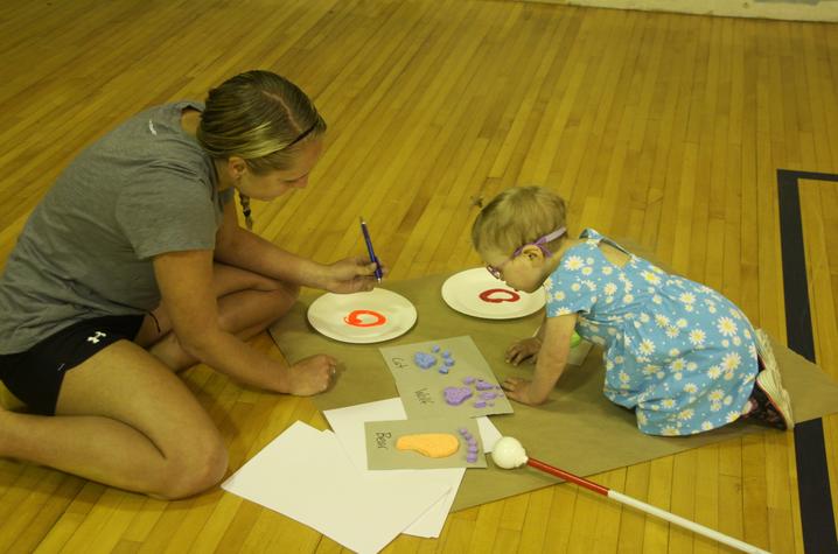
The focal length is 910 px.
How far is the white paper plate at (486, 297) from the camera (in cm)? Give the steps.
Edge pixels: (444, 281), (537, 312)
Actual size ≈ 23.8 cm
Size in pixels = √((537 − 444)² + (312 − 281)²) = 98 px
Distance = focal length × actual size / size in pixels = 910 × 23.8 / 98 = 221.0 cm
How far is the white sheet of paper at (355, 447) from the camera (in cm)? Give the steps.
Edge pixels: (333, 432), (499, 432)
Actual size ≈ 32.4 cm
Size in pixels = 499 − 333 = 166 px
Distance = focal length × actual size / size in pixels = 910 × 32.4 / 166 = 177.6 cm
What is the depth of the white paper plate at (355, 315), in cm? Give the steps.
Edge pixels: (308, 323), (417, 310)
Actual size ≈ 25.6 cm
Size in pixels = √((417 − 308)² + (323 − 310)²) = 110 px
Distance = focal length × actual size / size in pixels = 910 × 25.6 / 110 = 211.8 cm
